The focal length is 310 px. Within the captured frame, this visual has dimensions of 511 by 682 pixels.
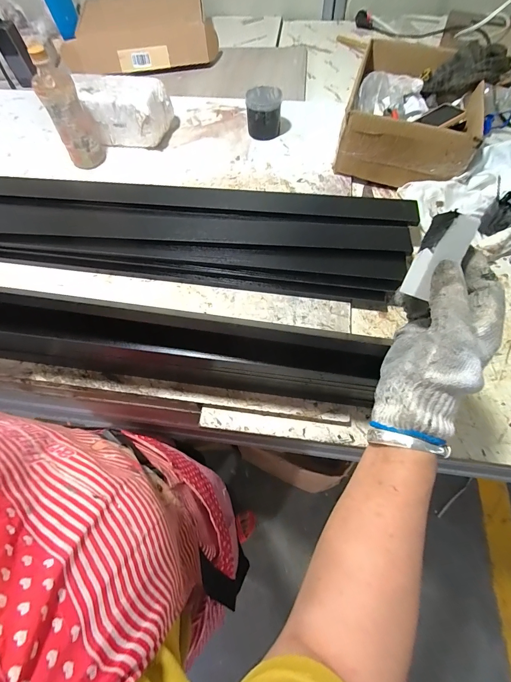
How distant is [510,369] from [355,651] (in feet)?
1.453

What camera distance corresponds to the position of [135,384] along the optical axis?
18.20 inches

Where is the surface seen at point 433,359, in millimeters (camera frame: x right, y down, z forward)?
(132, 14, 230)

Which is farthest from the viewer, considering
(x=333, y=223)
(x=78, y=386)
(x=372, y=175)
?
(x=372, y=175)

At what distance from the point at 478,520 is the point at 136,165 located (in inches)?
59.64

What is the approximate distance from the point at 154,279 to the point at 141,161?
15.82 inches

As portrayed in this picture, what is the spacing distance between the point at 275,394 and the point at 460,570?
42.81 inches

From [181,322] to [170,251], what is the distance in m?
0.252

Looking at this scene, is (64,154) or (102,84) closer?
(102,84)

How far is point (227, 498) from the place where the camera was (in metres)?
0.607

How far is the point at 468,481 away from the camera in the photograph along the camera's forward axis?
1129 millimetres

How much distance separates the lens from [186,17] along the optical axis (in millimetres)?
850

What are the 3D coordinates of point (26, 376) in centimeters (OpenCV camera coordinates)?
(-35.3, 5.4, 47.8)

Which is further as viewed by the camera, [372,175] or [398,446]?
[372,175]

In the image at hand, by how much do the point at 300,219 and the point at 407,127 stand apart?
250 mm

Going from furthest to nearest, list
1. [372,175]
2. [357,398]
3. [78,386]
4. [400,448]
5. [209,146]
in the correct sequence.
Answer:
[209,146] > [372,175] > [78,386] > [357,398] > [400,448]

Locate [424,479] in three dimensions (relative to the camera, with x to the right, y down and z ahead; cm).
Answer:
(12.5, 10.2, 23.0)

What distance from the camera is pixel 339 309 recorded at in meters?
0.514

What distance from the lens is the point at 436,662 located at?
3.081 ft

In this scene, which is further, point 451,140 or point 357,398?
point 451,140

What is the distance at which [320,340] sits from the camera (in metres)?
0.323

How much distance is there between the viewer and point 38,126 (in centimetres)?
83.1

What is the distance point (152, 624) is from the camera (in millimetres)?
169
